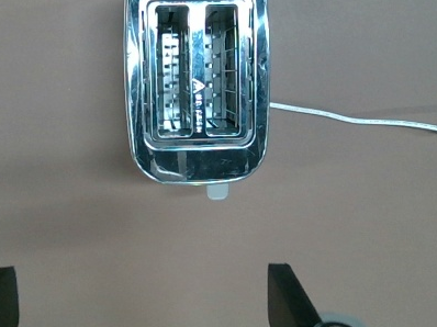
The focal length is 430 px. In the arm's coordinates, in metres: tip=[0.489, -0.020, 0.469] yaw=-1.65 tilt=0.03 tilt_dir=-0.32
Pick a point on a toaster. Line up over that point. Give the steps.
Toaster: at (197, 83)
Spot straight below the gripper: (156, 150)
Error right in the picture ≈ 0.047 m
Error up in the picture ≈ 0.070 m
Picture right, in the arm's axes = (cos(yaw), sin(yaw)) = (cos(-1.65), sin(-1.65)) = (-0.079, -0.997)
Picture up, in the arm's axes = (-sin(yaw), cos(yaw)) = (0.997, -0.079)
Move = error right * picture right + error up * picture up = 0.047 * (-0.079, -0.997) + 0.070 * (0.997, -0.079) = (0.066, -0.052) m
Goal = tip + move = (0.489, -0.020) + (0.066, -0.052) = (0.555, -0.072) m
Distance to move = sqrt(0.066^2 + (-0.052)^2) = 0.084 m
Lined up already (within 0.02 m)? 0.084 >= 0.02, so no
